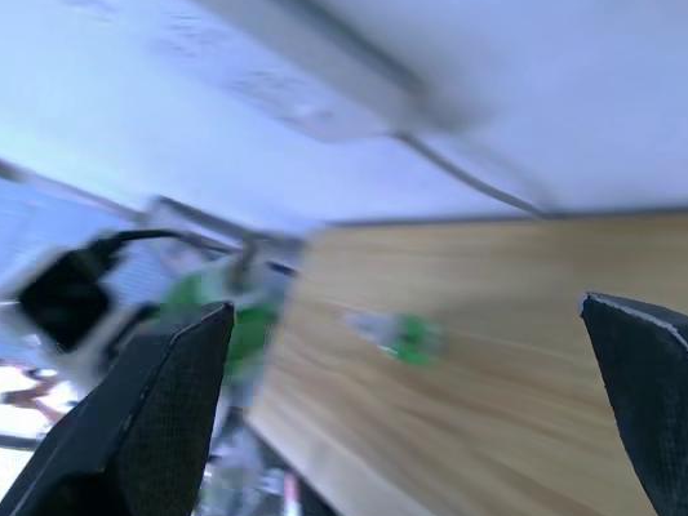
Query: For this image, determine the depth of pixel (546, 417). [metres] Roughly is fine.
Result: About 0.32 metres.
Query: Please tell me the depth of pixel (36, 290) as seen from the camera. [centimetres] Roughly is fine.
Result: About 25 centimetres.
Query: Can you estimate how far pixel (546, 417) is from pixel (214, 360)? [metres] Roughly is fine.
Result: About 0.29 metres.
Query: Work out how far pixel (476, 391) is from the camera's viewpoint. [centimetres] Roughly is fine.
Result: About 38 centimetres.
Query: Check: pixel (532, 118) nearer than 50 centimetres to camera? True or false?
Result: True.
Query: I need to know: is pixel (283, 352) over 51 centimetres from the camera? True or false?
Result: True.
